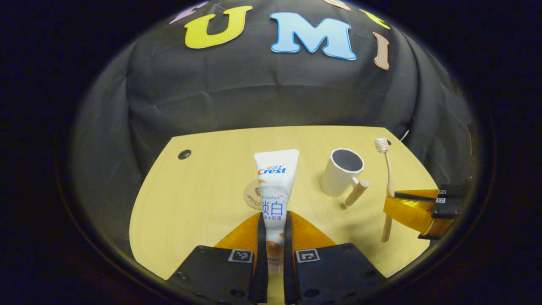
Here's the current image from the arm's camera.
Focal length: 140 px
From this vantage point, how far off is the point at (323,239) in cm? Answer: 8 cm.
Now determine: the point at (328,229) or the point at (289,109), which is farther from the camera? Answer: The point at (289,109).
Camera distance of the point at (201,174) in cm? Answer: 40 cm.
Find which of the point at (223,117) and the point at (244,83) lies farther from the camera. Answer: The point at (223,117).
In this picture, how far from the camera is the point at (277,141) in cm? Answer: 55 cm.
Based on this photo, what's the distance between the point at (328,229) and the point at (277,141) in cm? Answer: 42 cm.
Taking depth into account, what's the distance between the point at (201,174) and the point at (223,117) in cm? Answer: 38 cm.
